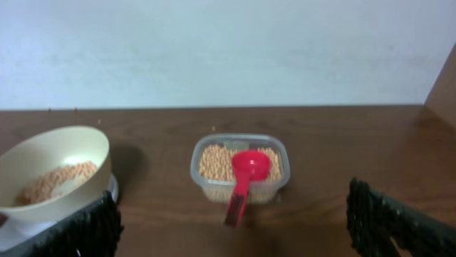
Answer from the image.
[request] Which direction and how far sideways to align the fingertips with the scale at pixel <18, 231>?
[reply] Left 30.3 centimeters
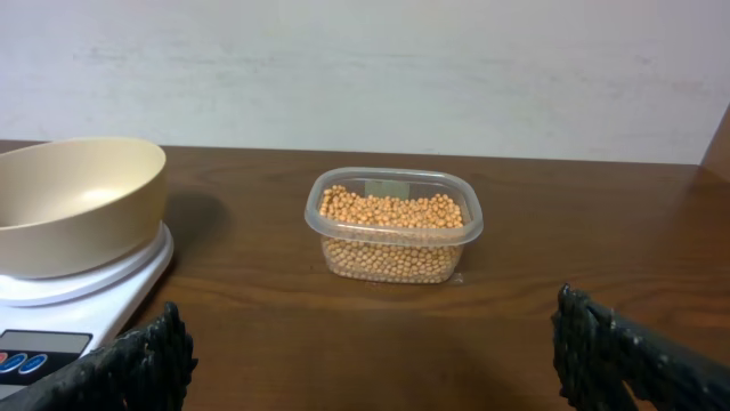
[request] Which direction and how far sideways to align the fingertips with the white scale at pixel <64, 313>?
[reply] Left 23.0 centimeters
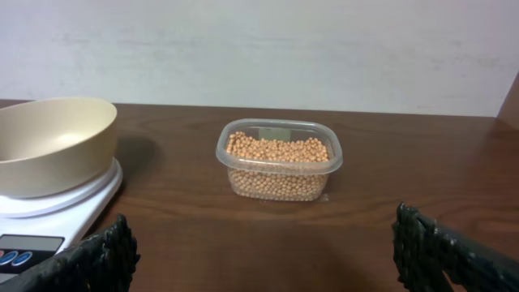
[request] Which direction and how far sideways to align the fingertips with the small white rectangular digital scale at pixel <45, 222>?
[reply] Left 23.0 centimeters
